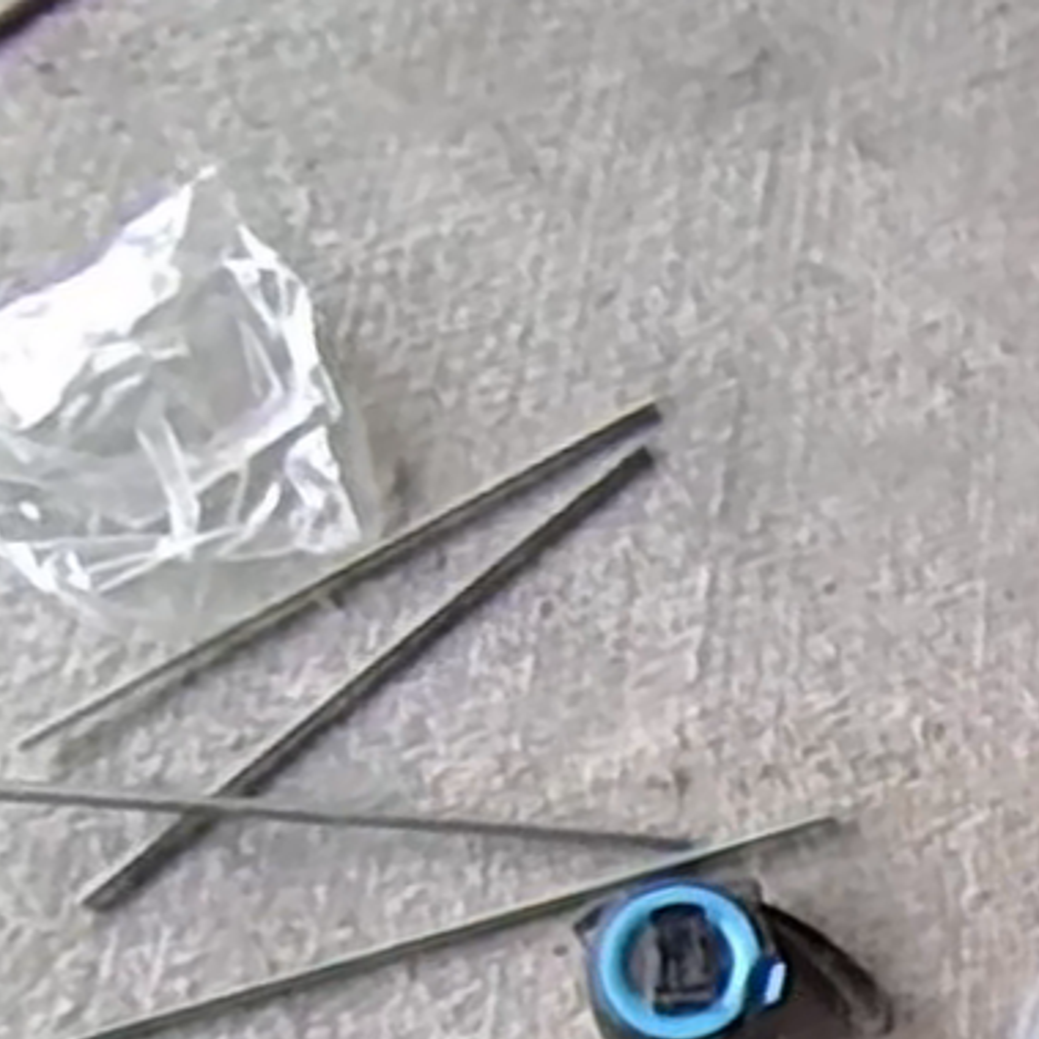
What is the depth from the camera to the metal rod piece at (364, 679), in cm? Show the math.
Opposite edges: (85, 908), (655, 454)
Real size across the line of sight ≈ 26.4 cm
Size in the image = sqrt((655 - 85)^2 + (908 - 454)^2) = 729 px
Focal length ≈ 2000 px
Distance = focal length * real size / size in the image = 2000 * 26.4 / 729 = 72.4 cm
